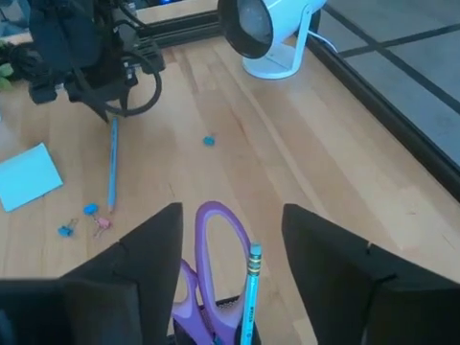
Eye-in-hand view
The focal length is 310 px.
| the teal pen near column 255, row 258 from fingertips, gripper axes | Right 2.1 cm, down 6.4 cm, forward 6.8 cm |
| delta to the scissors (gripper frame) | Left 0.6 cm, down 11.7 cm, forward 6.1 cm |
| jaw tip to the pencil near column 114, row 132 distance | 40.0 cm |
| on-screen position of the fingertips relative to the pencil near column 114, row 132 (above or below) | Below |
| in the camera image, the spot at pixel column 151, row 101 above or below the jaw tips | Above |
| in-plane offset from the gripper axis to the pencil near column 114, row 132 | Left 14.9 cm, down 5.5 cm |
